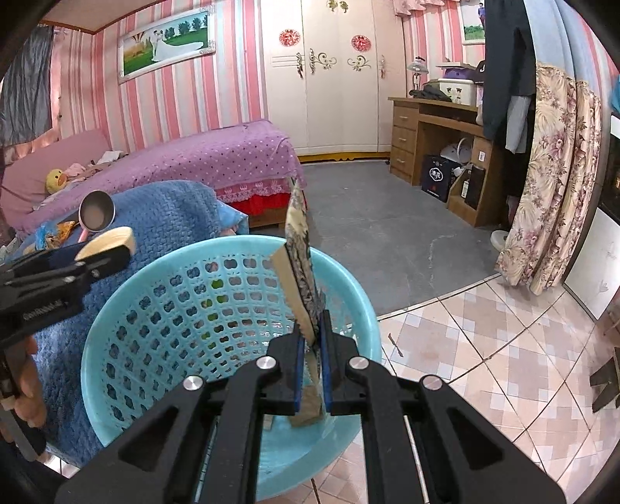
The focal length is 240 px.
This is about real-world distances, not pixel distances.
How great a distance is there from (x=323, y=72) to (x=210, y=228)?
7.575ft

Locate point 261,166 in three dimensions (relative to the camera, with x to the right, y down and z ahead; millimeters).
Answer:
(-218, -394, 1001)

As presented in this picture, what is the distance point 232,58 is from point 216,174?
2267mm

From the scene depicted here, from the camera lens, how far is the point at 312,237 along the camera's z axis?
121.4 cm

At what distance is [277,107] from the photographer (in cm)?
200.9

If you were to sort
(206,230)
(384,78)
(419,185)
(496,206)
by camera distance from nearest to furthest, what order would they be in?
(206,230) → (496,206) → (419,185) → (384,78)

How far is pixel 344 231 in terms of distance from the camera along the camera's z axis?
48.75 inches

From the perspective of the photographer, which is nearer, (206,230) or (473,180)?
(206,230)

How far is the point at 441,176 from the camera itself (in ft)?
4.933

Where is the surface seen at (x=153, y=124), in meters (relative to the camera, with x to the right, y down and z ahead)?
(-1.970, -1.625, 2.177)

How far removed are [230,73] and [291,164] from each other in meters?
2.242

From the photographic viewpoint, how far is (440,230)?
47.81 inches

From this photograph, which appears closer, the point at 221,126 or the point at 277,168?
the point at 277,168

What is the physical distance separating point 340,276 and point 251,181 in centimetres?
94.9

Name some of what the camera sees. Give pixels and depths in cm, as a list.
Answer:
- lid [109,240]: 15.2 cm
- flattened printed carton [300,268]: 9.5 cm
- basket [155,310]: 22.3 cm

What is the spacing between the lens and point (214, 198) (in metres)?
0.524

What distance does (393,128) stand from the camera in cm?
184.6

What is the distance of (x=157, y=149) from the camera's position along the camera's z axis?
4.946 ft
